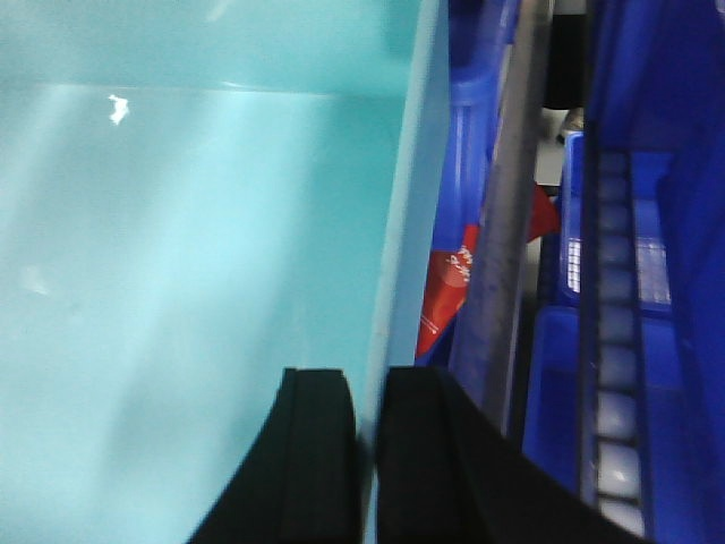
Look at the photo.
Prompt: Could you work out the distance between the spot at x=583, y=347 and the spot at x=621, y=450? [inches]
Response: approx 3.0 in

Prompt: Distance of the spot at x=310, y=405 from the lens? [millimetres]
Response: Approximately 100 mm.

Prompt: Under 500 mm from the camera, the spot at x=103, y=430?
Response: Yep

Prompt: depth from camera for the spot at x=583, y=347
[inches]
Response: Looks like 15.8 in.

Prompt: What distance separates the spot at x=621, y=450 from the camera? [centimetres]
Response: Approximately 34.8 cm.

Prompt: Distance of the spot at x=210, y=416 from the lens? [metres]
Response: About 0.222 m.

